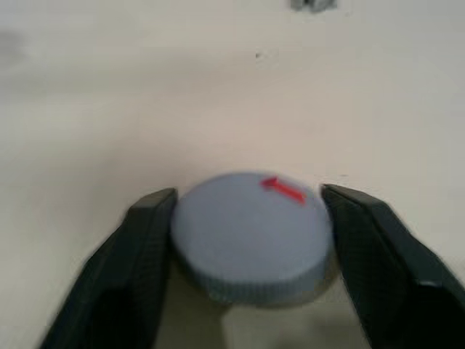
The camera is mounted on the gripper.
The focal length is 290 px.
(1) Tell me if the lid would slide into a 0.9 in opening without touching the sides.
Solution: no
